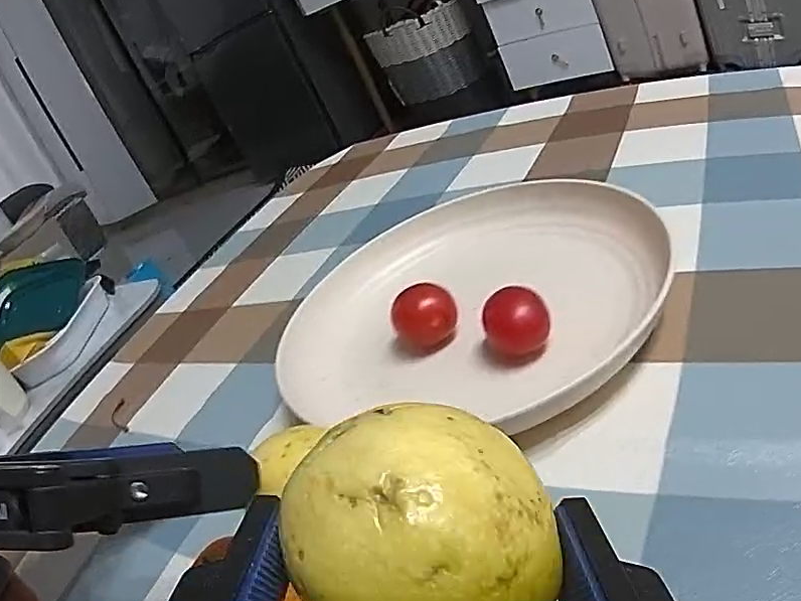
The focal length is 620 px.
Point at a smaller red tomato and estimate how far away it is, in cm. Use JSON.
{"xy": [421, 312], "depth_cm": 28.2}
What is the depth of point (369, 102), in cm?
227.6
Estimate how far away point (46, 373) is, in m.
0.770
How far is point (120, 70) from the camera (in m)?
2.487
